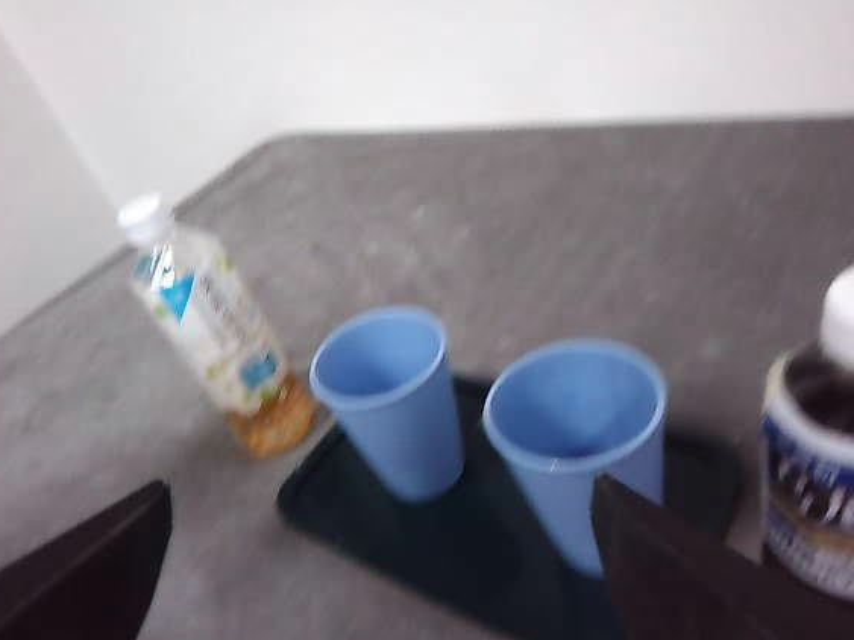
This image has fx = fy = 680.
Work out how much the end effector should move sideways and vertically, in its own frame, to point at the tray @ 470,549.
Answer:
Move 5.2 centimetres right and 19.0 centimetres down.
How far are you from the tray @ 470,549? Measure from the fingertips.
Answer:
About 29.9 centimetres straight-line.
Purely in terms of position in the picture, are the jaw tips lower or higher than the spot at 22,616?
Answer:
The jaw tips are higher in the picture.
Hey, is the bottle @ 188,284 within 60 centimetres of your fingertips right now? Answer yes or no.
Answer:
yes
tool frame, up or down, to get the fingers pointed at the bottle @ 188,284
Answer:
Move down.
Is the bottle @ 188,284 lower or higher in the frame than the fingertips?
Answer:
In the frame, the bottle @ 188,284 appears higher than the fingertips.
